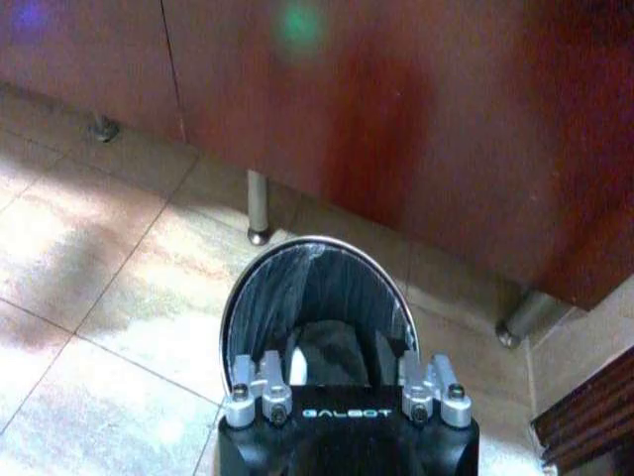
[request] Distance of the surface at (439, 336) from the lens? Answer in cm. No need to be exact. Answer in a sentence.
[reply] The surface at (439, 336) is at a depth of 71 centimeters.
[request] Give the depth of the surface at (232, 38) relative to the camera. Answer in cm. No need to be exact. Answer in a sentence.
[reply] The surface at (232, 38) lies at roughly 48 centimeters from the camera.
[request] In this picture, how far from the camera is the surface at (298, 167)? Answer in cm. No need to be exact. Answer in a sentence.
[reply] The estimated depth of the surface at (298, 167) from the camera is 58 centimeters.
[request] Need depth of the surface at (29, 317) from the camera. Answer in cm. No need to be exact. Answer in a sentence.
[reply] The distance from the camera to the surface at (29, 317) is 62 centimeters.
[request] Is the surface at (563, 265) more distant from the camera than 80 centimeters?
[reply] no
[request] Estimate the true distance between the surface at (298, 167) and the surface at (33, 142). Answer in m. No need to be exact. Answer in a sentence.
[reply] Going straight from the surface at (298, 167) to the surface at (33, 142) covers 0.77 meters.
